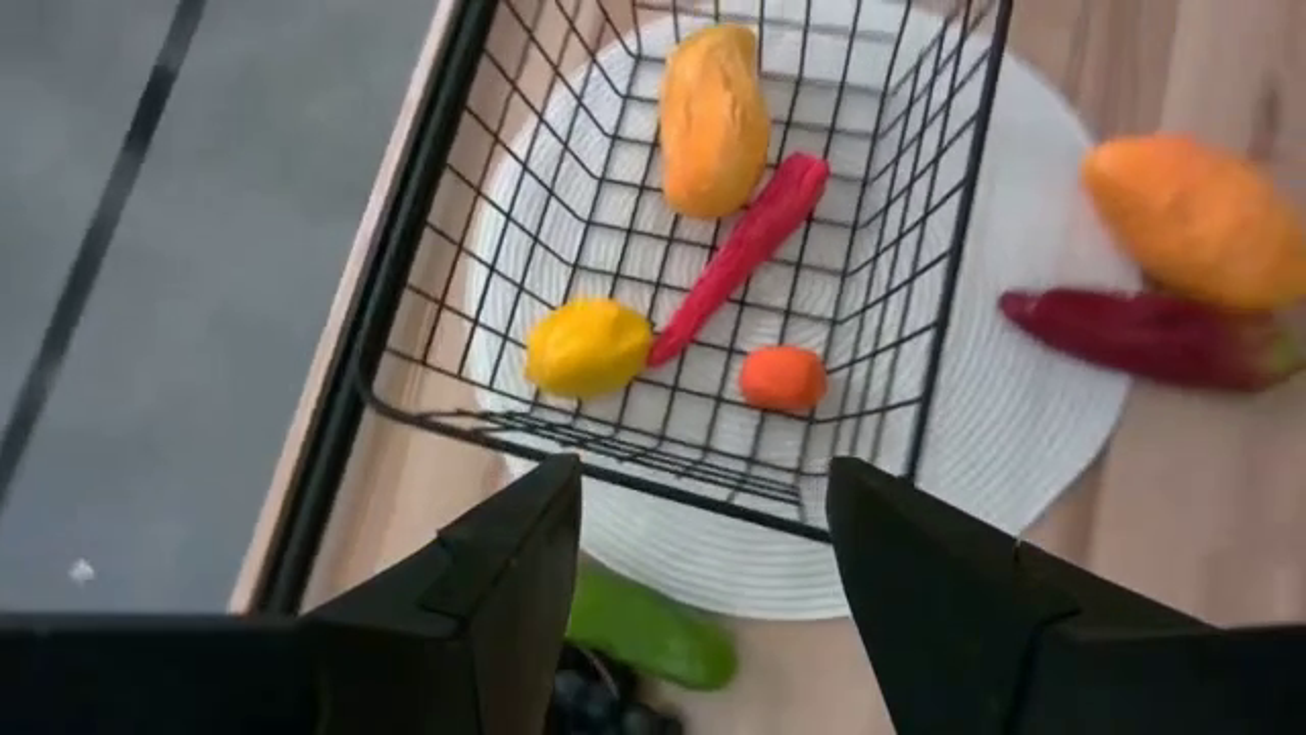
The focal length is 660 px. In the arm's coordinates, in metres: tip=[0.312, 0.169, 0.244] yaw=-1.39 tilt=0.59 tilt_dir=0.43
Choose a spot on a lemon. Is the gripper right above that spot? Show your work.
Lemon: at (588, 346)
Spot straight below the gripper: (747, 507)
Offset right in the image ≈ -0.081 m
Offset up in the image ≈ 0.083 m
Image right, in the arm's axes = (cos(yaw), sin(yaw)) = (cos(-1.39), sin(-1.39)) = (0.180, -0.984)
Image up, in the arm's axes = (-sin(yaw), cos(yaw)) = (0.984, 0.180)
Move = offset right × image right + offset up × image up = -0.081 × (0.180, -0.984) + 0.083 × (0.984, 0.180) = (0.067, 0.095) m
Target = tip + move = (0.312, 0.169) + (0.067, 0.095) = (0.379, 0.264) m
Length of the move = √(0.067² + 0.095²) = 0.116 m
Lined up (within 0.02 m)? 0.116 ≥ 0.02, so no
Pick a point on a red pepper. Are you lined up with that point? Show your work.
Red pepper: at (739, 250)
Spot straight below the gripper: (747, 507)
Offset right in the image ≈ -0.004 m
Offset up in the image ≈ 0.134 m
Image right, in the arm's axes = (cos(yaw), sin(yaw)) = (cos(-1.39), sin(-1.39)) = (0.180, -0.984)
Image up, in the arm's axes = (-sin(yaw), cos(yaw)) = (0.984, 0.180)
Move = offset right × image right + offset up × image up = -0.004 × (0.180, -0.984) + 0.134 × (0.984, 0.180) = (0.131, 0.028) m
Target = tip + move = (0.312, 0.169) + (0.131, 0.028) = (0.443, 0.197) m
Length of the move = √(0.131² + 0.028²) = 0.134 m
Lined up (within 0.02 m)? 0.134 ≥ 0.02, so no
